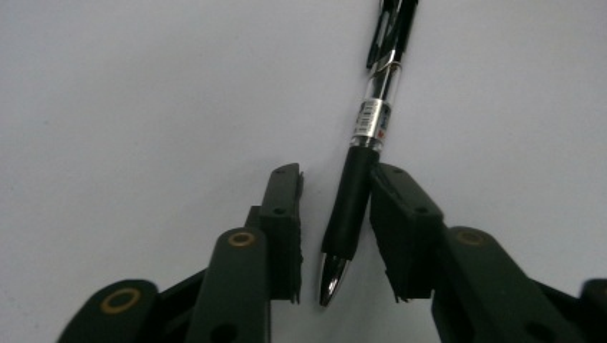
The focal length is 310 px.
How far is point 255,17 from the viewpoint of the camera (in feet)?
0.440

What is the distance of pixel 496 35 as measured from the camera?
0.133 meters

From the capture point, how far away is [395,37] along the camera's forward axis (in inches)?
4.92

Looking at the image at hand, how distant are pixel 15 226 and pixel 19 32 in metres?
0.084

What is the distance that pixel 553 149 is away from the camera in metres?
0.119

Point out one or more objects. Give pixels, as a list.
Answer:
- black-grip clear-barrel ballpoint pen (361, 160)

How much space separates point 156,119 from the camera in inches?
4.77

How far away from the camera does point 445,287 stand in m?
0.065

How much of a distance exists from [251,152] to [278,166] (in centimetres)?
1.2

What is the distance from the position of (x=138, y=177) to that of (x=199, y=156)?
0.078 ft

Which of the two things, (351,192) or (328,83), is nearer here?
(351,192)

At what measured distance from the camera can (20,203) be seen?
0.112m

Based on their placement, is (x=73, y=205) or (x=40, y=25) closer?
(x=73, y=205)

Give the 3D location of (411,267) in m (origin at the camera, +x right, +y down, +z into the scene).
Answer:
(0.025, 0.022, 0.070)

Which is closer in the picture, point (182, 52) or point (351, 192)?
point (351, 192)

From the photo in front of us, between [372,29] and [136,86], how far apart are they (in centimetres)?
10.1

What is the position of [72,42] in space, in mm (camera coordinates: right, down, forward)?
(-97, -55, 130)

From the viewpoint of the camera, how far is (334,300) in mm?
105
